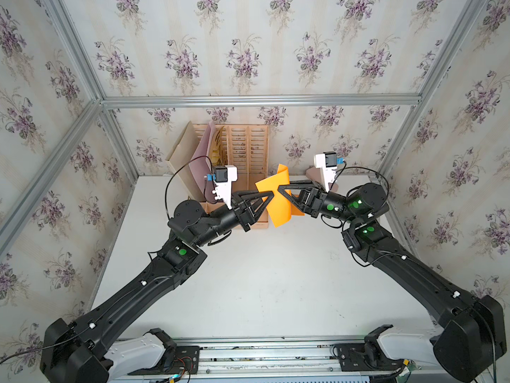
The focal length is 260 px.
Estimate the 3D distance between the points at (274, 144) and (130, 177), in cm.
69.6
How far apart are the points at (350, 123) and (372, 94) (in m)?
0.137
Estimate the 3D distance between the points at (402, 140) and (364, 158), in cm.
16.9
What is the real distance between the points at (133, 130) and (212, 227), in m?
0.764
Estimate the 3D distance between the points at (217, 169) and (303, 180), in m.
0.216
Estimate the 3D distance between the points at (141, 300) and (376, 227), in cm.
50.9
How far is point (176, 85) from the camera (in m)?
0.950
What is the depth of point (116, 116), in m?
1.040
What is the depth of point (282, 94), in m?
0.986
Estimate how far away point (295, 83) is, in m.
0.954
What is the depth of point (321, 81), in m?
0.947
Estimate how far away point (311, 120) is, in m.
1.071
